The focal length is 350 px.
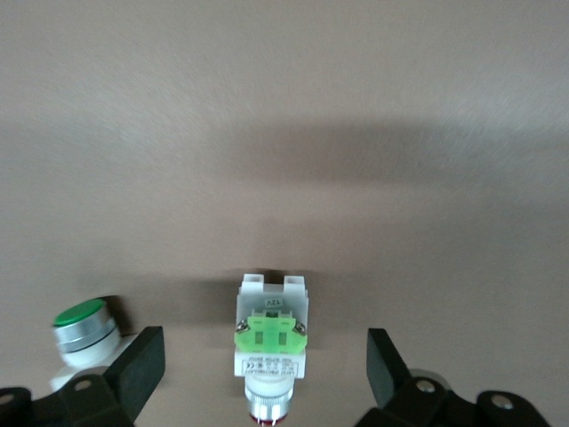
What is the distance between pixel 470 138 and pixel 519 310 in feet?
0.35

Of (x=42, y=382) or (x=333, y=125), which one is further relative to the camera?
(x=42, y=382)

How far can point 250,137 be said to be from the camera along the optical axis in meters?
0.18

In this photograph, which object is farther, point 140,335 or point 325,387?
point 325,387

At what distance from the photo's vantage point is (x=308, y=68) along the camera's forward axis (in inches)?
6.70

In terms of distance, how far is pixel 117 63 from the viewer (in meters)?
0.17

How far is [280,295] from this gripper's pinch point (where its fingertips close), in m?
0.03

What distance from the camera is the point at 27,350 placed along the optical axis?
203 millimetres

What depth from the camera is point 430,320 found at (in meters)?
0.20

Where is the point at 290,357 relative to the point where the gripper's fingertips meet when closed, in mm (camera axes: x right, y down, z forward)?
(12, 10, 13)

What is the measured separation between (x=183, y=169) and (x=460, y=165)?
0.480ft

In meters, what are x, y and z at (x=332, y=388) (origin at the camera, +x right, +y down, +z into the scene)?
(0.028, 0.106, 0.213)

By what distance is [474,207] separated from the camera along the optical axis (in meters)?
0.19

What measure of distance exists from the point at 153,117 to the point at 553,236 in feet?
0.74

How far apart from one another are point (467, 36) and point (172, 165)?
6.37 inches

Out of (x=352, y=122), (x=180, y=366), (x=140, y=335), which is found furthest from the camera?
(x=180, y=366)

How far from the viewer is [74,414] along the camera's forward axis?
0.09 metres

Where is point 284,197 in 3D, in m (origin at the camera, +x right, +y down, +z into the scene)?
(-0.002, -0.010, 0.185)

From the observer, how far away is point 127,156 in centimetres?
17.8

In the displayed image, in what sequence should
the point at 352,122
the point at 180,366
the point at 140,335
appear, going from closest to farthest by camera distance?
the point at 140,335 < the point at 352,122 < the point at 180,366

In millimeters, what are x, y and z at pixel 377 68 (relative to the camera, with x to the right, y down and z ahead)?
(45, -74, 171)

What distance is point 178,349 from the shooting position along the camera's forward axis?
20.5cm

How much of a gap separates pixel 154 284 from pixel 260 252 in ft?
0.21

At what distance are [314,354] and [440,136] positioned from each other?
14.3cm

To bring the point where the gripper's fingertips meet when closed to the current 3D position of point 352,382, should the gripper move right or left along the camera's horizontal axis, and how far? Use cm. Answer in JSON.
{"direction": "right", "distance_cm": 5.1}

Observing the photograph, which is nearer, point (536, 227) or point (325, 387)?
point (536, 227)

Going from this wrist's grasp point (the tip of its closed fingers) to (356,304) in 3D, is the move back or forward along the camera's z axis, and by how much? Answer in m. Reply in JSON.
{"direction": "forward", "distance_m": 0.036}
